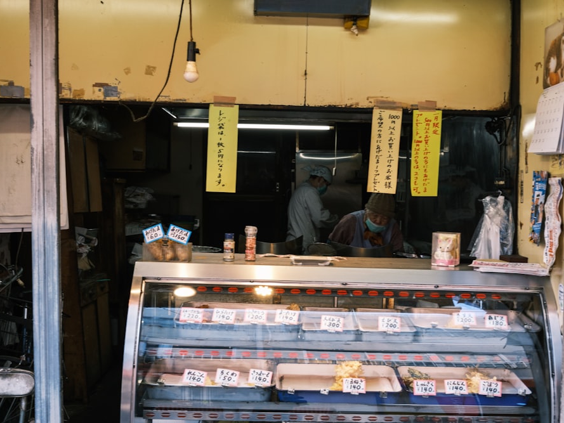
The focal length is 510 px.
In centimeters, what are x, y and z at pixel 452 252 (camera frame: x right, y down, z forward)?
(114, 28, 337)

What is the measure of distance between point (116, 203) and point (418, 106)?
14.0 ft

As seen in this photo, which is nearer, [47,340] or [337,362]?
[47,340]

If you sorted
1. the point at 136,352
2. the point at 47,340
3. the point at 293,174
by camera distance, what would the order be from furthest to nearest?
the point at 293,174
the point at 136,352
the point at 47,340

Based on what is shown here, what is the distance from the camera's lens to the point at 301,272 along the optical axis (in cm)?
313

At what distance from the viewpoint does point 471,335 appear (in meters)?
3.18

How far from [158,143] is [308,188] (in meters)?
2.97

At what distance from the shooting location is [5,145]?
4.30m

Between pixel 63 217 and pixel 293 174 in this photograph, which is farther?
pixel 293 174

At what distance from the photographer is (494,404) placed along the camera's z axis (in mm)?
3100

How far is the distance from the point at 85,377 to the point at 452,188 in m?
4.89

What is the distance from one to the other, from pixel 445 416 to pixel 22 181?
3789 mm

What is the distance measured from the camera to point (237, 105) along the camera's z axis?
4004 mm

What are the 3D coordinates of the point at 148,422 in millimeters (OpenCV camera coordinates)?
(-805, 1278, 3076)

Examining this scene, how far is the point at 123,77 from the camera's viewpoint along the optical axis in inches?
159

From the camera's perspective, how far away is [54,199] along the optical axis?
84.0 inches

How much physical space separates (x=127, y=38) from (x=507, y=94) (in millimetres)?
3078

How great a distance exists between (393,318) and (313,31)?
7.68 ft

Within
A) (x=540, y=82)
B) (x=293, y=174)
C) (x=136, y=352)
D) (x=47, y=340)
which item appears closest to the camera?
(x=47, y=340)

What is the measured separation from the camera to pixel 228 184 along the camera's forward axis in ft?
12.8

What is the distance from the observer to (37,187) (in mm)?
2117

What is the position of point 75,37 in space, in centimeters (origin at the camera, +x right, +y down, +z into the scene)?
(-163, -137, 403)

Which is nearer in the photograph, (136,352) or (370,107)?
(136,352)
